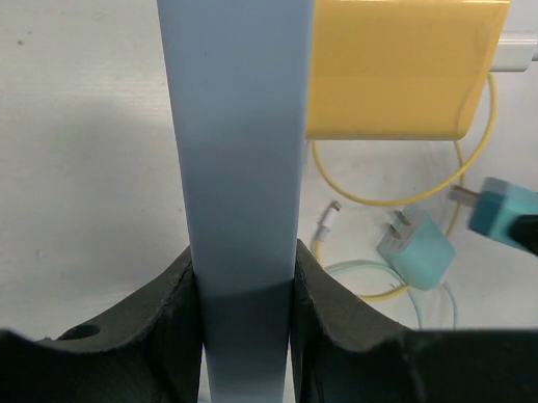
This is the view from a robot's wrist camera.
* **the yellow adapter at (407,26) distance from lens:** 9cm
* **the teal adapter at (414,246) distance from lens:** 28cm
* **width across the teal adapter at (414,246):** 5cm
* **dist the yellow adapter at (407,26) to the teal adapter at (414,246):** 22cm
